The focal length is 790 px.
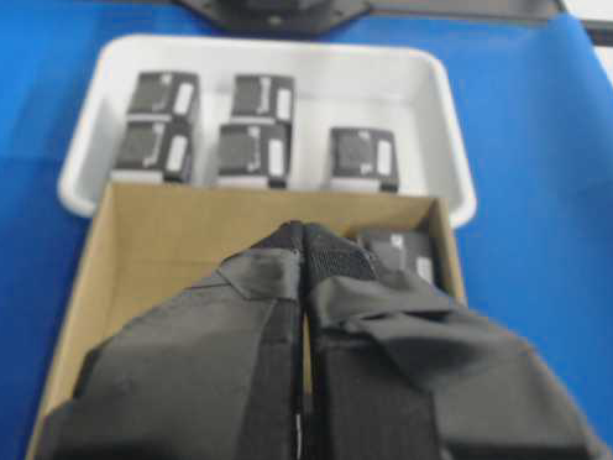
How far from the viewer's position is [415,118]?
2.270ft

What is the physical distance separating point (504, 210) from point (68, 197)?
12.92 inches

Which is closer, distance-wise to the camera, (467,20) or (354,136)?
(354,136)

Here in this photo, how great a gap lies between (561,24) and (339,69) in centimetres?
26.6

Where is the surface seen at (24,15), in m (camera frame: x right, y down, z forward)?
(-0.277, -0.210, 0.769)

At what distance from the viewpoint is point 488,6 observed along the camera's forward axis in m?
0.860

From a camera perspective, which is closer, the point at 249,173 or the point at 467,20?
the point at 249,173

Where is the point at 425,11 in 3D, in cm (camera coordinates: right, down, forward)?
(12.8, -23.4, 83.8)

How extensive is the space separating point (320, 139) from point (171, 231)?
0.584 ft

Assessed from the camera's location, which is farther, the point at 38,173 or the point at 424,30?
the point at 424,30

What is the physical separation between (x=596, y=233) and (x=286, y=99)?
26.1 centimetres

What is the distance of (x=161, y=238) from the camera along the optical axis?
1.797 feet

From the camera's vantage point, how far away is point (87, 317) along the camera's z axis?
467 millimetres

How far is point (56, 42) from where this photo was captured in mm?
740

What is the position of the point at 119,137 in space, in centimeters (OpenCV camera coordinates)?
(-15.5, -7.6, 65.3)

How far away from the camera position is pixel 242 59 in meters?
0.695

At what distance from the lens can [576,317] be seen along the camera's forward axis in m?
0.540

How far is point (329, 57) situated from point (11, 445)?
41.6cm

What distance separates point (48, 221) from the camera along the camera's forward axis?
0.574 m

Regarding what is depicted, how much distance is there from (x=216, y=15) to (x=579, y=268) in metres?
0.424

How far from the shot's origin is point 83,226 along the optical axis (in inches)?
22.55
